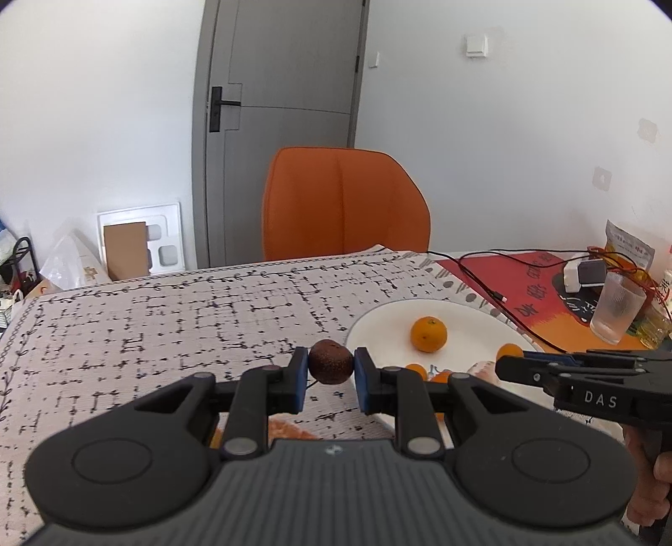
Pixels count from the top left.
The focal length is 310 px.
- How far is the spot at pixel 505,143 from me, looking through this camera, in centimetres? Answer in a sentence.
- I'd estimate 82.0 cm.
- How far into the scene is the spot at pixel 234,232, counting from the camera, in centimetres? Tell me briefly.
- Roughly 161.1 cm from the viewpoint.
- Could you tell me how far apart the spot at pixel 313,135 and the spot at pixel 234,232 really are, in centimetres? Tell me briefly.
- Just about 67.6 cm.
